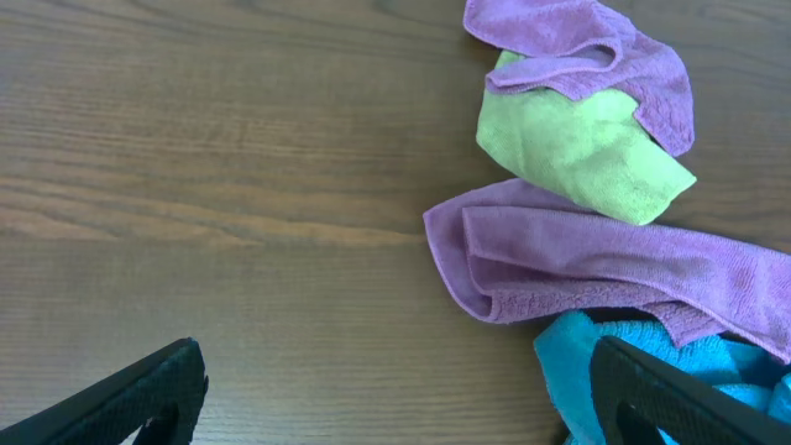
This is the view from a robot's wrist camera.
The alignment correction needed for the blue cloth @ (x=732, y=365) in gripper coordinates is 24.8 centimeters right and 14.6 centimeters down.
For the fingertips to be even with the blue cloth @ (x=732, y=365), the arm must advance 15.1 centimeters.
